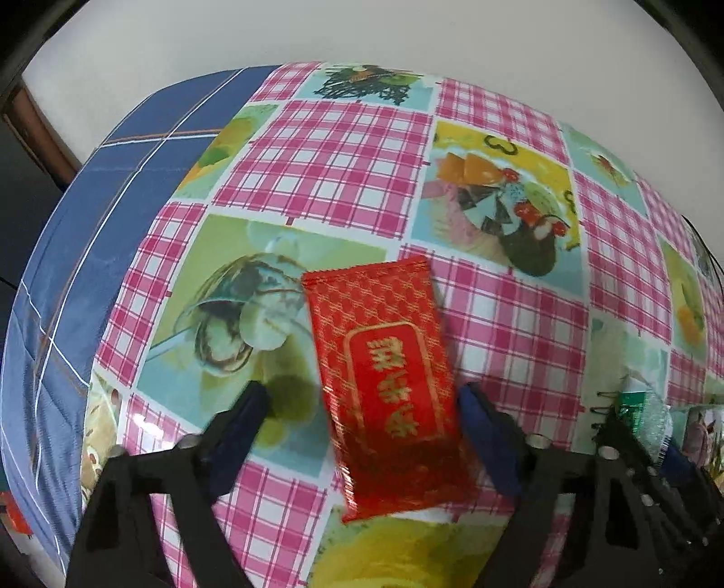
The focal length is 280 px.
Need depth of pixel (495, 519) from the camera. In centimeters, please.
Answer: 9.7
Tell me the distance from the camera to the checked tablecloth at (344, 172). In centimeters, please.
Answer: 15.4
Which has the larger distance to the camera, pixel (248, 278) or pixel (374, 488)?
Answer: pixel (248, 278)
Has pixel (393, 415) got more than 5.2 cm of space between it and the camera?
Answer: yes
Is pixel (335, 284) out past 20 cm from the camera?
Answer: no
At what distance from the camera does pixel (437, 425) appear? In centimeters, please.
Answer: 10.4
